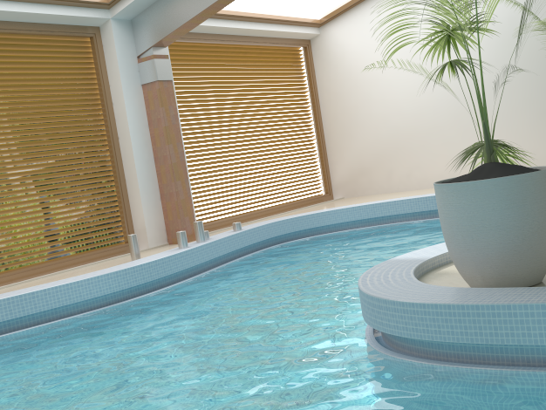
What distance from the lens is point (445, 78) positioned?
13230mm

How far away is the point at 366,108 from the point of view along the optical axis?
14108 millimetres

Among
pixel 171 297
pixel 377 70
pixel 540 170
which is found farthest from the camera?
pixel 377 70

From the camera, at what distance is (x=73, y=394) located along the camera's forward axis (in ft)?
14.7

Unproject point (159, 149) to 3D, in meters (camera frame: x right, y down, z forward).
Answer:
(-1.53, -0.75, 10.38)

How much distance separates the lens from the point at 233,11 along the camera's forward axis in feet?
39.7

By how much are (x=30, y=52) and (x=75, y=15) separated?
0.73m

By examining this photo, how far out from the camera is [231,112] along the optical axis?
42.0 feet

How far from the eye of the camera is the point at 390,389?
3.76 metres

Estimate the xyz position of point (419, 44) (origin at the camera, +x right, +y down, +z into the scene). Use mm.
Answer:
(2483, -2710, 13403)

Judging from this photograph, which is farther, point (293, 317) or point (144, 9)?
point (144, 9)

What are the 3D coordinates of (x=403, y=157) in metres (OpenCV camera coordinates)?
(2.29, -0.83, 13.84)

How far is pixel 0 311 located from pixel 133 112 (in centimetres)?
410

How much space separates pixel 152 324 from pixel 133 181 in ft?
13.8

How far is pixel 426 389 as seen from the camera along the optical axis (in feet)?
12.1

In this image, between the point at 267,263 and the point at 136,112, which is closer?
the point at 267,263

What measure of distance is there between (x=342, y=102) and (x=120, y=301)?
25.3 feet

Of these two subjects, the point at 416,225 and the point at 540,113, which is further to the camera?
the point at 540,113

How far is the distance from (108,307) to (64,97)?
11.6ft

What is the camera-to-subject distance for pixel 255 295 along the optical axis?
6.99 m

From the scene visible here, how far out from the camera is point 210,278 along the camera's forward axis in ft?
27.8

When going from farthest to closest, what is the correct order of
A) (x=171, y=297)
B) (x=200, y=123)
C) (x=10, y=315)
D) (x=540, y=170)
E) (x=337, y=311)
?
(x=200, y=123)
(x=171, y=297)
(x=10, y=315)
(x=337, y=311)
(x=540, y=170)

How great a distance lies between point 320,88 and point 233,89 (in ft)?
7.70
